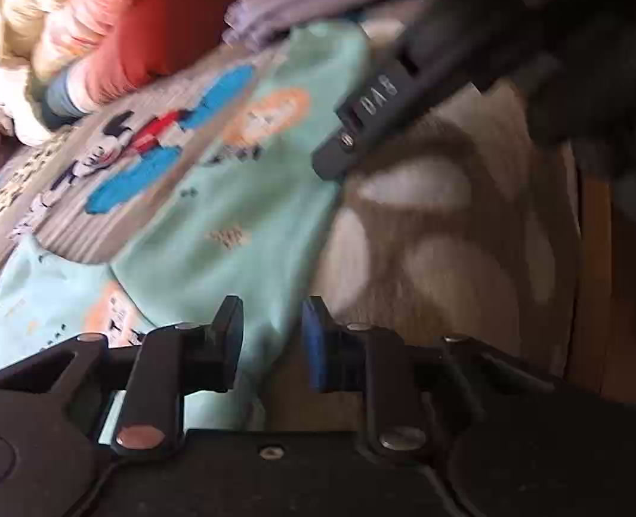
### If you measured from the camera, would the point at (428, 285) or the spot near (224, 203) be closer?
point at (428, 285)

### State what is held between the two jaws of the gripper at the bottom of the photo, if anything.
Nothing is held between the jaws, which are open.

### please estimate depth for the point at (547, 176)
Measure in meters. Just the number.
0.245

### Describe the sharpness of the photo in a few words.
Somewhat blurry and soft

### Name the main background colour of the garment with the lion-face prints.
Mint green

